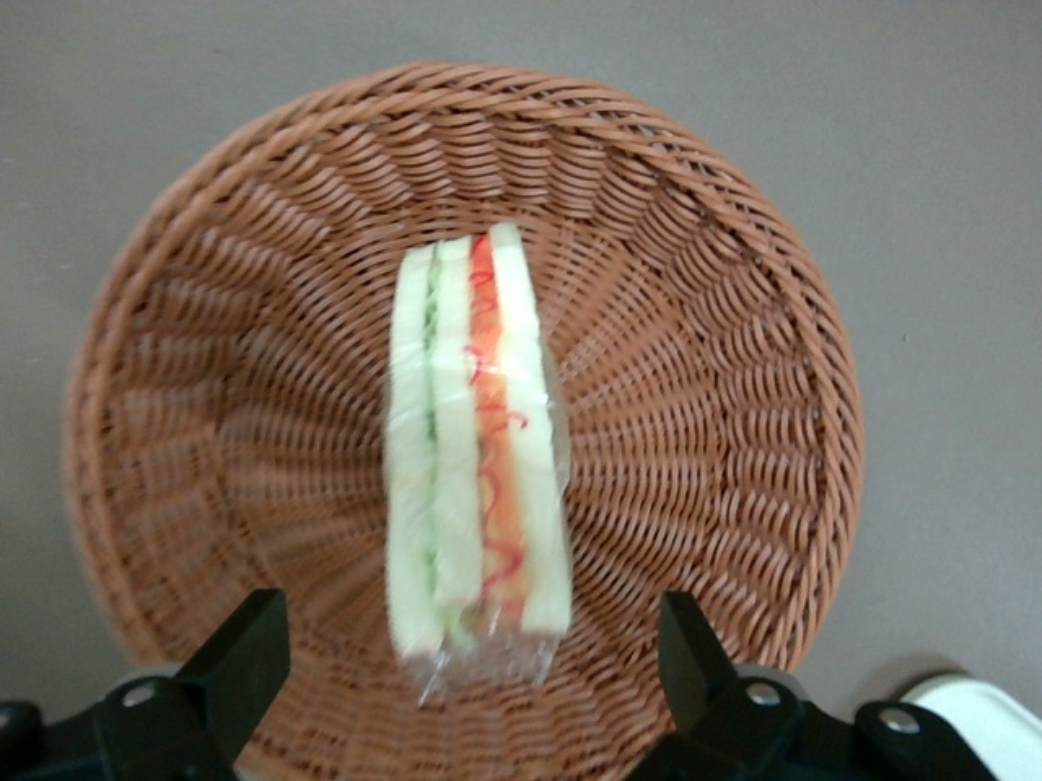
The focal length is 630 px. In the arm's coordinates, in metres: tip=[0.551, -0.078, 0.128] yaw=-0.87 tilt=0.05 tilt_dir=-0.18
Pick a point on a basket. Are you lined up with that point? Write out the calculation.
Basket: pixel (225, 397)
Going straight down, the gripper lands at: (479, 584)
Gap right in the image ~ -0.109 m
Gap up in the image ~ 0.040 m
Image right, in the arm's axes = (cos(yaw), sin(yaw)) = (cos(-0.87), sin(-0.87)) = (0.645, -0.764)
Image up, in the arm's axes = (-sin(yaw), cos(yaw)) = (0.764, 0.645)
Move = gap right * image right + gap up * image up = -0.109 * (0.645, -0.764) + 0.040 * (0.764, 0.645) = (-0.040, 0.109) m
Target = tip + move = (0.551, -0.078) + (-0.040, 0.109) = (0.511, 0.031) m
Length of the move = sqrt((-0.040)**2 + 0.109**2) = 0.116 m
Lined up (within 0.02 m)? 0.116 >= 0.02, so no
